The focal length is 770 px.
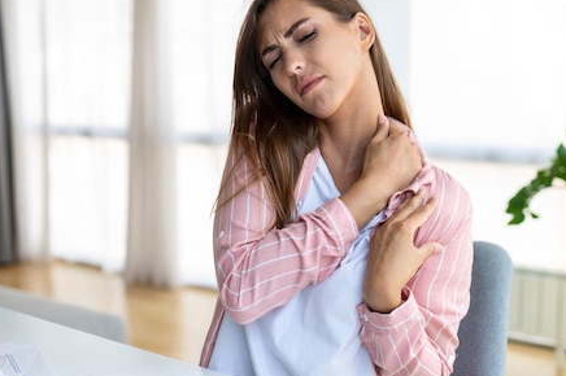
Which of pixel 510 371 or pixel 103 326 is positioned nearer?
pixel 103 326

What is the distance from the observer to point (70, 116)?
500cm

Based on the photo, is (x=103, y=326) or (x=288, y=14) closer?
(x=288, y=14)

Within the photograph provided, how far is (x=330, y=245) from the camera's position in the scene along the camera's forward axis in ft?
3.71

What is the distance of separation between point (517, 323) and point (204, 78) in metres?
2.07

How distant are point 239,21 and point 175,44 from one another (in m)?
0.58

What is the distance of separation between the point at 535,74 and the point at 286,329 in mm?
2247

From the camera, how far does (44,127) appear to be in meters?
5.08

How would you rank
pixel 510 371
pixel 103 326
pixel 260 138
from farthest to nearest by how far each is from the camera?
1. pixel 510 371
2. pixel 103 326
3. pixel 260 138

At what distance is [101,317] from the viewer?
2229 millimetres

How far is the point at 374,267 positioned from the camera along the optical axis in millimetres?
1107

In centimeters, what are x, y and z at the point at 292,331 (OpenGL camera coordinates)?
(2, -22, -117)

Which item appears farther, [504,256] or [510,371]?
[510,371]

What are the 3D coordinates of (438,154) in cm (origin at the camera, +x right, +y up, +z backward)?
(69, 15, -338)

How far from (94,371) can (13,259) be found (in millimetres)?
4398

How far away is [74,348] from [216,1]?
3.07 m

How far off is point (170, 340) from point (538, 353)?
1572mm

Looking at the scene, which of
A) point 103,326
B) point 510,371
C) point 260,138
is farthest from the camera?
point 510,371

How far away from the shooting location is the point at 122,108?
4.71 metres

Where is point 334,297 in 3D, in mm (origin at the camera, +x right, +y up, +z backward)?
(77, -165, -1151)

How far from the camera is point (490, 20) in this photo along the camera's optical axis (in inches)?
124

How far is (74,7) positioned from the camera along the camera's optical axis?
189 inches

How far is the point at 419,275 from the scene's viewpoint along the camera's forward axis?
1162mm
